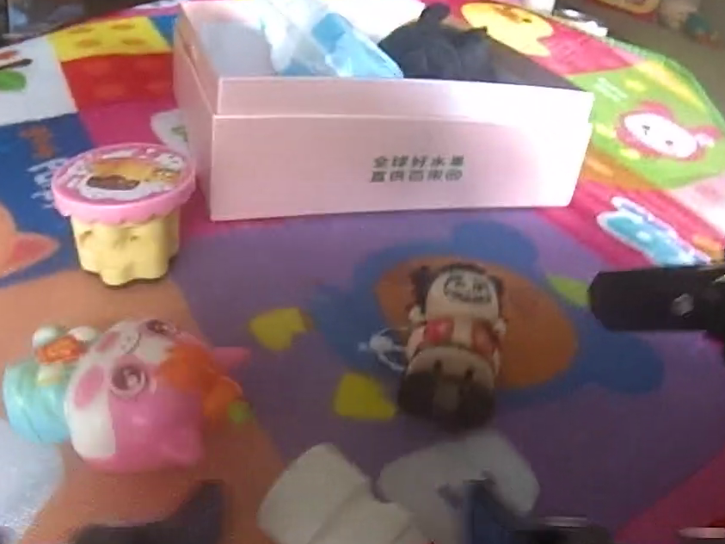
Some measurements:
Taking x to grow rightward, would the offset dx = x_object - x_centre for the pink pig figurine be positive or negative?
negative

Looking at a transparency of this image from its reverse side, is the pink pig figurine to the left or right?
right

